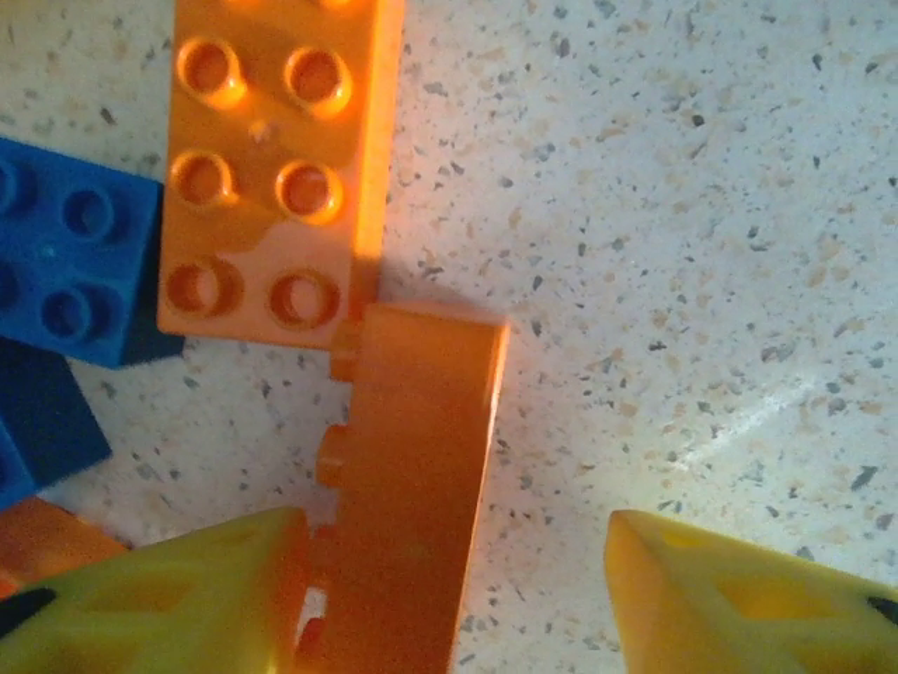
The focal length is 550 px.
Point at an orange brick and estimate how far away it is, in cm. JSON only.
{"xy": [285, 83], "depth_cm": 7.8}
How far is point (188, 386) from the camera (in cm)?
10.7
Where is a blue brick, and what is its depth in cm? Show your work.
Pixel: (79, 221)
Edges: (91, 164), (91, 361)
Span in pixels = 361 − 164 = 197 px
Physical span ≈ 3.1 cm
Depth = focal length × physical span ÷ span in pixels = 550 × 3.1 ÷ 197 = 8.7 cm
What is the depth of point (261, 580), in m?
0.070
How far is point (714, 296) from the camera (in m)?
0.099
